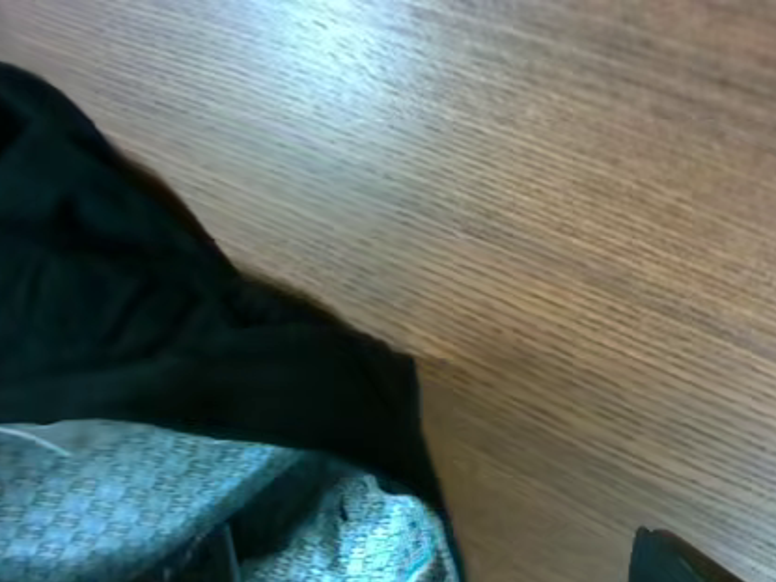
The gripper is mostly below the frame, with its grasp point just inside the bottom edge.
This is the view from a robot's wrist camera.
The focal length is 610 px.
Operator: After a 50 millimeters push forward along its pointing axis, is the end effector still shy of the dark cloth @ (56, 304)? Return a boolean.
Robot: True
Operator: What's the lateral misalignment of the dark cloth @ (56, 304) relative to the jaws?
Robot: Left: 129 millimeters.
